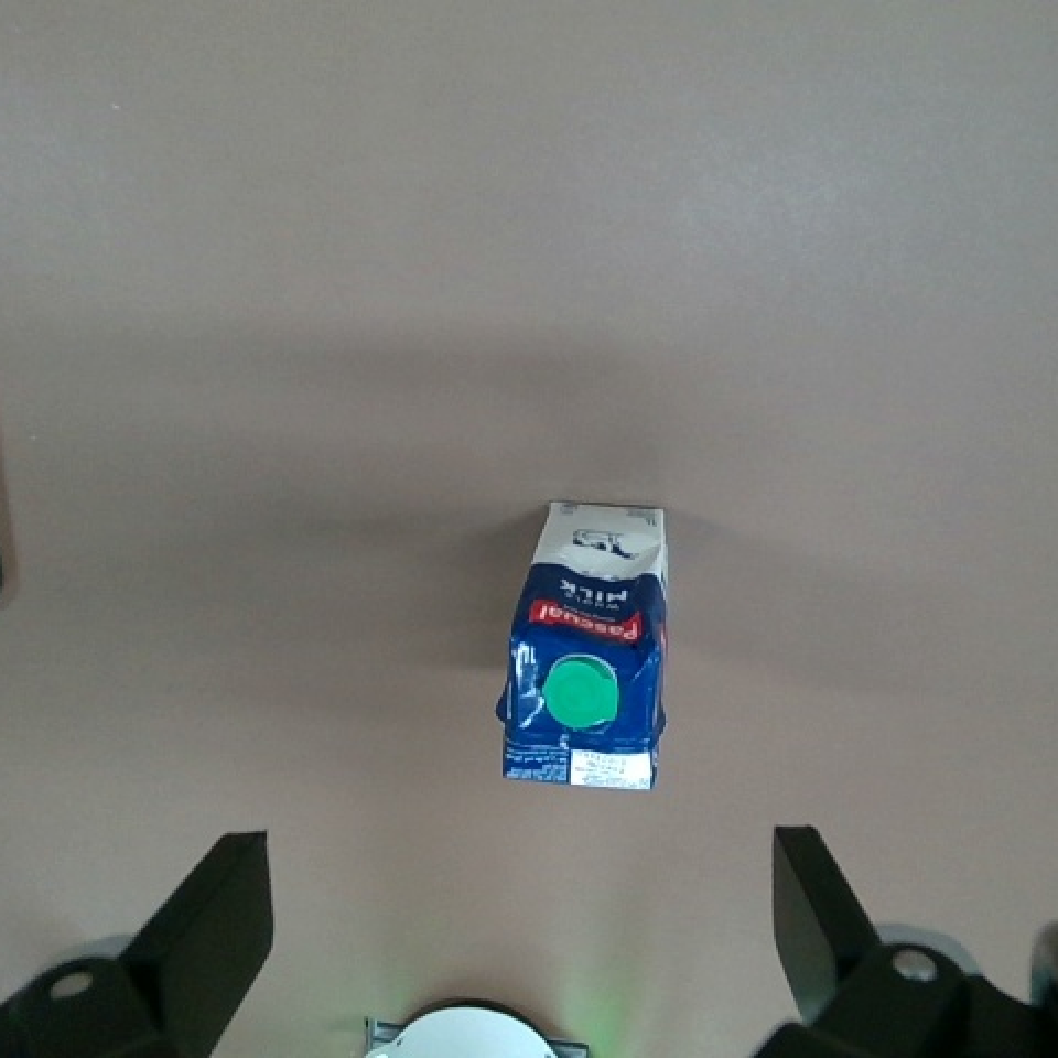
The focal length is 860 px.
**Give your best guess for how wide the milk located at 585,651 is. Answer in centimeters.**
about 7.1 centimeters

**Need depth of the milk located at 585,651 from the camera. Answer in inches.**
about 15.3 inches

